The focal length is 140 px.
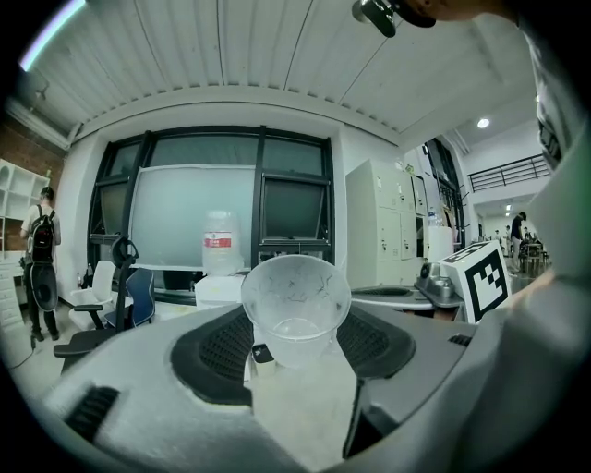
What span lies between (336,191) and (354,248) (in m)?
0.745

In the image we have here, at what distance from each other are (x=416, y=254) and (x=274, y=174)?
172.3 centimetres

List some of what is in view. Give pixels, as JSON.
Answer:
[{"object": "cup", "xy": [295, 309]}, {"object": "person", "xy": [41, 260]}]

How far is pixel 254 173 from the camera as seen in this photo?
145.7 cm

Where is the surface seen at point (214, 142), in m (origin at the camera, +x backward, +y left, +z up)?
(-1.496, 1.048, 1.215)

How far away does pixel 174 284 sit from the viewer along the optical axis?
147.9 cm

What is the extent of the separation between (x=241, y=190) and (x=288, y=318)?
1.618m

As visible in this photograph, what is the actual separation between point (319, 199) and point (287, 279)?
180.4 centimetres

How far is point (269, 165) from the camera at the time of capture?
5.460 ft

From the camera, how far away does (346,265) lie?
138.0 centimetres

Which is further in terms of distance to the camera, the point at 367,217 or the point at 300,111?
the point at 300,111

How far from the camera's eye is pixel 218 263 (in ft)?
2.680

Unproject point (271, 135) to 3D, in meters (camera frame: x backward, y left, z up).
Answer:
(-1.630, 0.311, 1.338)

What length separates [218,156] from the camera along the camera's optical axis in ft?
4.945

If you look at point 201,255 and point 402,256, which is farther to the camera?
point 201,255

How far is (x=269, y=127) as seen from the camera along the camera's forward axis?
1549mm

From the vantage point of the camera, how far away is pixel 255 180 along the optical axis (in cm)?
145.3

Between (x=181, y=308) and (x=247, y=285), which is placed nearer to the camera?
(x=247, y=285)
